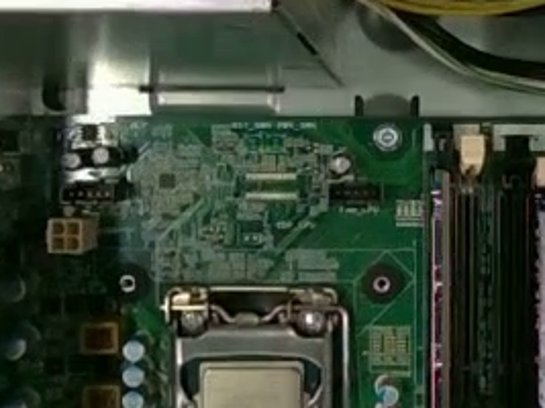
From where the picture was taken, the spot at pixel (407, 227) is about 24 centimetres away.
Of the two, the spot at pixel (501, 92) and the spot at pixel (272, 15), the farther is the spot at pixel (501, 92).
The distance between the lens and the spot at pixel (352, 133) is 24 centimetres.
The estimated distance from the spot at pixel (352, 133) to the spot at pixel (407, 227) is 3 centimetres.
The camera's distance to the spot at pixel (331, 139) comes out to 24 centimetres.
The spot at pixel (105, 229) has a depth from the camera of 25 centimetres.
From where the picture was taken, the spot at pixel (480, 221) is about 23 centimetres away.
